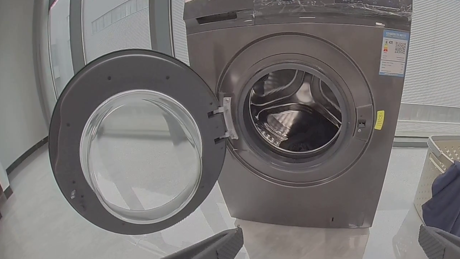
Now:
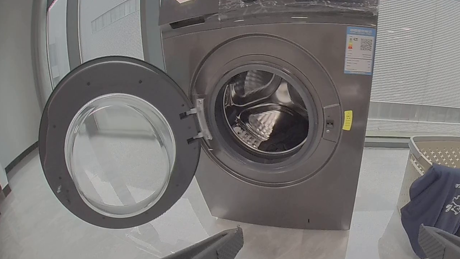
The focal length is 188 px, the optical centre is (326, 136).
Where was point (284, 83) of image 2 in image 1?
[307, 84]
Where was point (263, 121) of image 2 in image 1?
[281, 120]
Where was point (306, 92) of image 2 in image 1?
[341, 92]
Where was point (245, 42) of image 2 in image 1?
[280, 40]
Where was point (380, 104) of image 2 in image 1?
hidden
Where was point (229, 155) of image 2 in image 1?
[255, 155]
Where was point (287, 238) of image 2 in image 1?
[310, 237]
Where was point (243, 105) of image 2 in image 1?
[262, 105]
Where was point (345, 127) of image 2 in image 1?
[376, 126]
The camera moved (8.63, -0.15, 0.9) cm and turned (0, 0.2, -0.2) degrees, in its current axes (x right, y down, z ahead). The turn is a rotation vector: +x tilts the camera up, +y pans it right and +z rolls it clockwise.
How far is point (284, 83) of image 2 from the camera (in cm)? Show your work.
Match in image 1: (307, 84)
Lens distortion: small
Without the rotation = (307, 84) rotated by (0, -0.2, 0.2) degrees = (307, 84)
Parallax in x = 307 - 284 = 23 px
Pixels from centre = 307 - 326 = -19 px
Depth = (focal length * move right - pixels from centre * move ahead) / parallax = (188 * 8.63 - (-19) * 0.9) / 23 = (1622.44 - (-17.1)) / 23 = 1639.54 / 23 = 71.3 cm
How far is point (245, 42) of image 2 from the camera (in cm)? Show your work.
Match in image 1: (280, 40)
Lens distortion: too large to triangulate
Estimated depth ~ 40.8 cm
